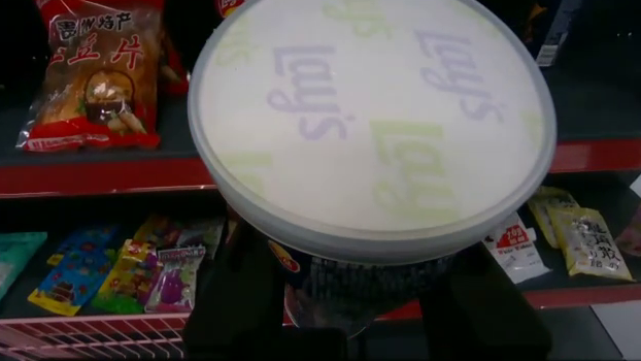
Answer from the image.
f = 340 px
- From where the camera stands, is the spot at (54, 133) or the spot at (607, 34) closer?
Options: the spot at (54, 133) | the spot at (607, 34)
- the spot at (54, 133)
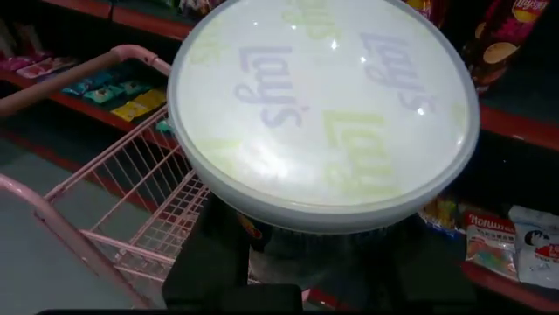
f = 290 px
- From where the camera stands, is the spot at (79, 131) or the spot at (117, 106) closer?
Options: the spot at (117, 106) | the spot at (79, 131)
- the spot at (117, 106)
